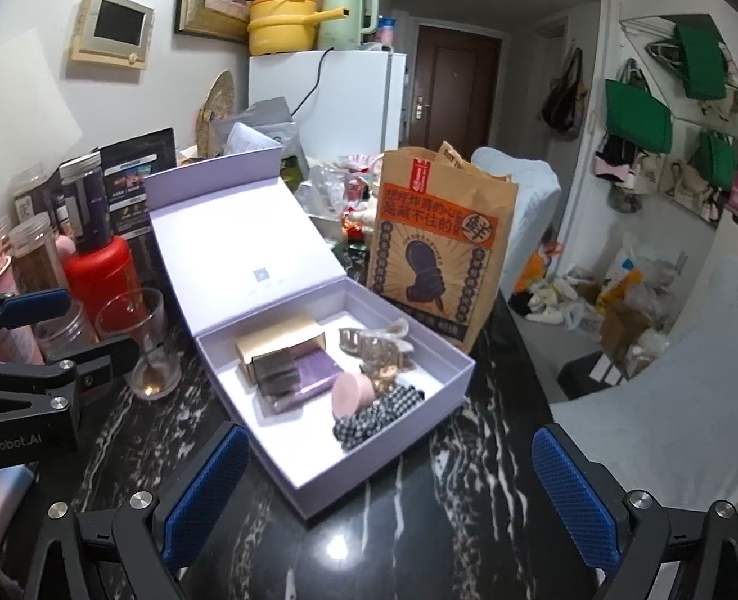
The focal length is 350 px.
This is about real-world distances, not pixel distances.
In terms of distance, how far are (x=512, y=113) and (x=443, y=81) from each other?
911mm

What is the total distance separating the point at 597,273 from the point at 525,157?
1.22m

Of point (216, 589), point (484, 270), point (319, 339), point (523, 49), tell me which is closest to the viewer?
point (216, 589)

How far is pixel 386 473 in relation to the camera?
294 mm

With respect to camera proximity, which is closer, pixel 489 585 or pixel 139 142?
pixel 489 585

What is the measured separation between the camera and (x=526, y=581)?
0.20 meters

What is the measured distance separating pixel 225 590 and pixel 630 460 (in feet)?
2.50

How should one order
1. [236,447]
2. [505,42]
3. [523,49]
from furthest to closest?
[505,42] > [523,49] > [236,447]

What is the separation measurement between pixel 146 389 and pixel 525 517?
0.42m

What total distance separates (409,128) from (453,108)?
54.8 cm

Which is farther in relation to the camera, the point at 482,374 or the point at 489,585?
the point at 482,374

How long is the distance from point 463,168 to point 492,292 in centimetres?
14.7

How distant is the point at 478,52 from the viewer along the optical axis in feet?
9.59

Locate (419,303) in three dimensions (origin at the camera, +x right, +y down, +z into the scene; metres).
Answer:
(0.063, 0.004, 0.426)

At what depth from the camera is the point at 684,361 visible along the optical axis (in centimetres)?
51.2

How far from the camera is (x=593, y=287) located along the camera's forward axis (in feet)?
6.05

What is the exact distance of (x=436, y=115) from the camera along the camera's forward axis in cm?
340.5

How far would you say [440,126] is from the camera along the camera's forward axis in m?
3.47

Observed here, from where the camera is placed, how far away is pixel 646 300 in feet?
4.62

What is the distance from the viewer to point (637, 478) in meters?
0.48

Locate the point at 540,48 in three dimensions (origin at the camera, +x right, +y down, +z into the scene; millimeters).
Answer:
(1376, -2156, 2081)

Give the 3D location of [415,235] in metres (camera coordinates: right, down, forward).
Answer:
(0.053, -0.075, 0.395)

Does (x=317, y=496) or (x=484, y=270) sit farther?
(x=484, y=270)
